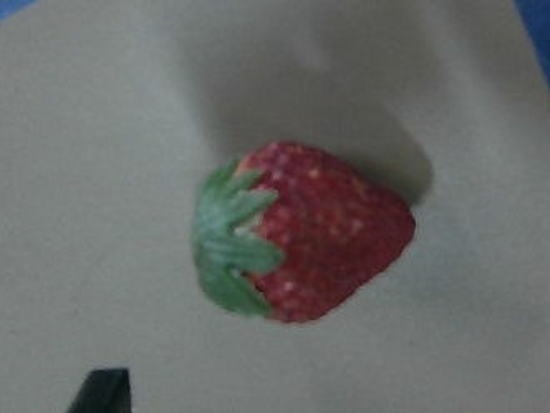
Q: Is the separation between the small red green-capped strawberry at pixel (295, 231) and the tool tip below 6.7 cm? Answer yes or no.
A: yes
